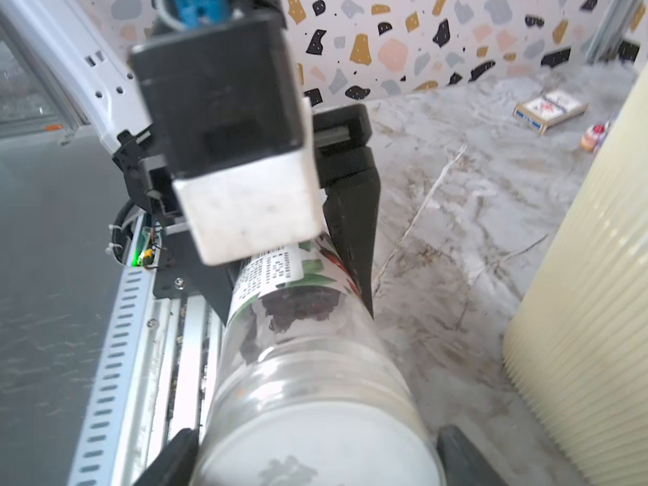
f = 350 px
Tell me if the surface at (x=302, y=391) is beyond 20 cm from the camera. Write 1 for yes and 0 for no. 0
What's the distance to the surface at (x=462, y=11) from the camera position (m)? 0.627 m
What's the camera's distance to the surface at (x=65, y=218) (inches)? 19.8 in
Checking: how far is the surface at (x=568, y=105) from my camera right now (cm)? 55.3 cm
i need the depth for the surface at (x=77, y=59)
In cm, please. 30.2 cm
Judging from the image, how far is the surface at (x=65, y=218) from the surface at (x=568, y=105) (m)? 0.774 m
